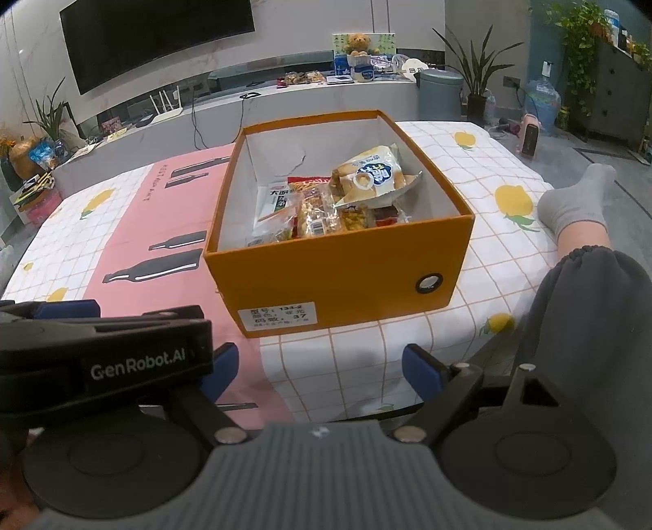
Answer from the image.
which farther point (446, 319) or point (539, 103): point (539, 103)
which farther point (111, 98) or point (479, 357): point (111, 98)
which farther point (479, 235) or point (438, 88): point (438, 88)
point (529, 96) depth: 1.54 meters
d(point (529, 96), point (111, 98)): 2.88 meters
